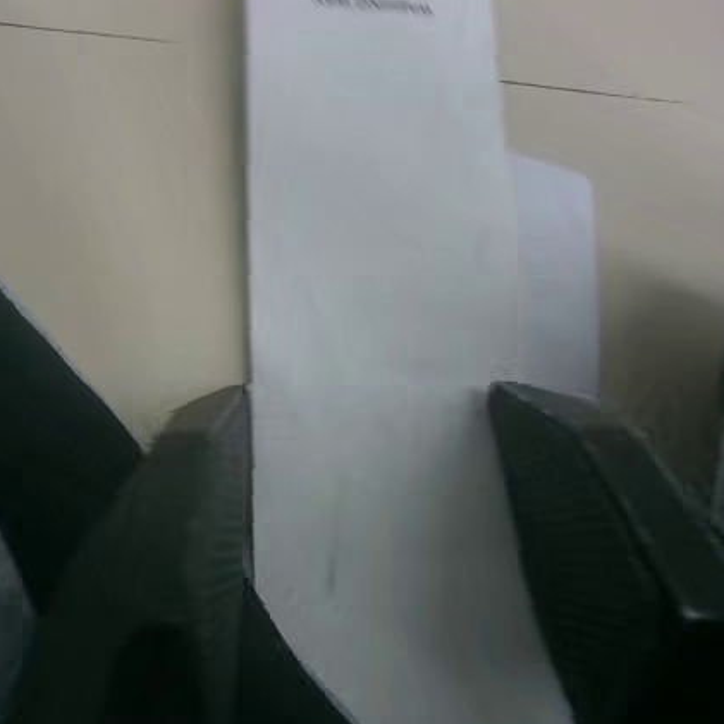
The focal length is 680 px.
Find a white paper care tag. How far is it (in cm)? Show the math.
Location: (384, 215)
Edges: (253, 377), (514, 345)
Apparent size = √((514 - 253)² + (377 - 345)²) = 263 px
Actual size ≈ 4.0 cm
Distance from the camera = focal length · actual size / apparent size = 680 · 4.0 / 263 = 10.3 cm
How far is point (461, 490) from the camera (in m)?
0.099
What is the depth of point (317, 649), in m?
0.090
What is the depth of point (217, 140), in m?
0.112
